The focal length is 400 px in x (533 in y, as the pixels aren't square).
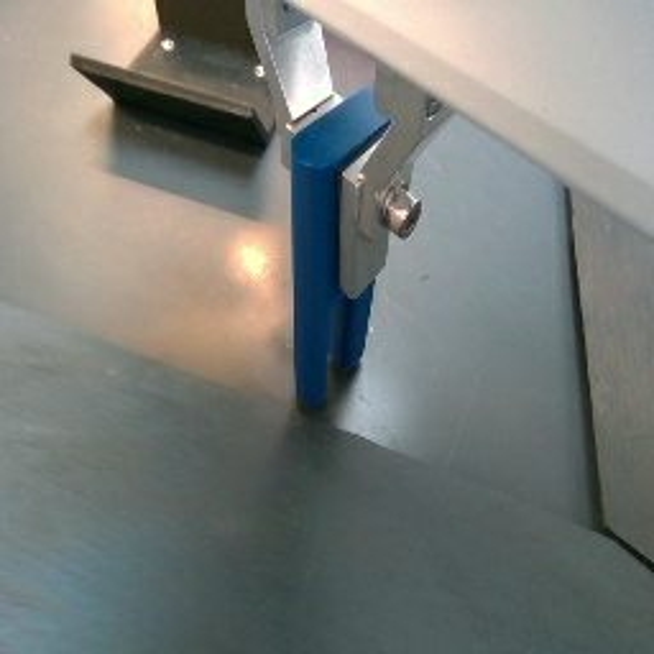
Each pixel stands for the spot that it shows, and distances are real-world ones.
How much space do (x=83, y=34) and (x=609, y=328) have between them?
40.7 cm

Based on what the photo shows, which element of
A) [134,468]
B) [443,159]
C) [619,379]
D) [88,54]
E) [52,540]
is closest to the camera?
[52,540]

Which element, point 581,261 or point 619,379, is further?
point 581,261

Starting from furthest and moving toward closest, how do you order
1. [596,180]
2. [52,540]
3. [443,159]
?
[443,159] > [52,540] > [596,180]

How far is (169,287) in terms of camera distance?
218mm

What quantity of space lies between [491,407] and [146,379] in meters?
0.163

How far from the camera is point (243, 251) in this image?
23.4 centimetres

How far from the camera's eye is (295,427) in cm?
16.4

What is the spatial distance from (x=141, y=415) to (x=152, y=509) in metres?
0.043

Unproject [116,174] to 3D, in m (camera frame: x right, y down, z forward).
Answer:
(-0.131, -0.073, 0.254)

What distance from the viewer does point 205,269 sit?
0.226 metres

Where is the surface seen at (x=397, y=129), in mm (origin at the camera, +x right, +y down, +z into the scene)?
(20, -38, 102)

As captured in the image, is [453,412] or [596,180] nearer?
[596,180]

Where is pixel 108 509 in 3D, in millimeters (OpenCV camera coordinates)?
(-53, 34, 99)

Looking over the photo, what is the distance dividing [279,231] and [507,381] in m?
0.143

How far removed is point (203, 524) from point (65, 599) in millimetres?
33

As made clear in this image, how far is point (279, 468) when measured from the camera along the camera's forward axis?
136 mm

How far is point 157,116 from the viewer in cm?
28.3

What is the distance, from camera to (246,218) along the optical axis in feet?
0.805

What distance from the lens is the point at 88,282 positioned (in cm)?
21.6

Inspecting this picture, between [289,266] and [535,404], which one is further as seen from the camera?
[289,266]

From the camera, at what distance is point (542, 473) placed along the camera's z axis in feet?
0.610

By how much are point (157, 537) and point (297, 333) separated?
81 mm
